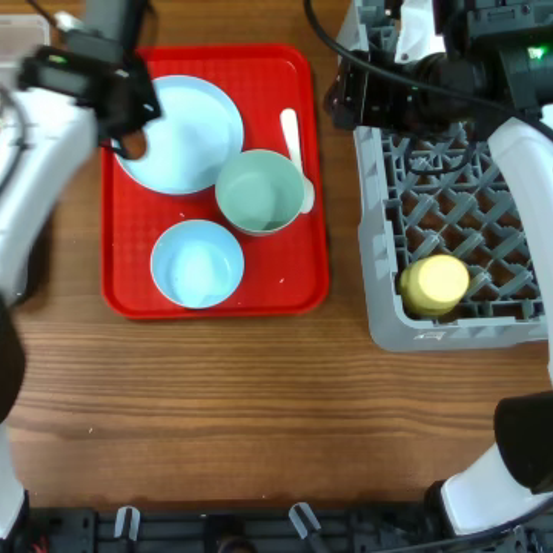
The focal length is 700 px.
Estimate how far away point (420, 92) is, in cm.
57.9
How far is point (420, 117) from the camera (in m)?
0.593
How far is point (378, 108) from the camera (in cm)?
61.9
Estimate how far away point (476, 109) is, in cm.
48.9
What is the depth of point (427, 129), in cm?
63.7
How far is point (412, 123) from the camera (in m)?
0.614
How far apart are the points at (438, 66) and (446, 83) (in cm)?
6.6
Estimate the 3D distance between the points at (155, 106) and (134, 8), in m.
0.127
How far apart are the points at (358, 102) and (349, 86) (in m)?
0.021
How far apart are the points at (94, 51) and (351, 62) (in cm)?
22.9
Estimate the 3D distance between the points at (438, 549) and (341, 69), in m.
0.490
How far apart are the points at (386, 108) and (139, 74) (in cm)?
26.7
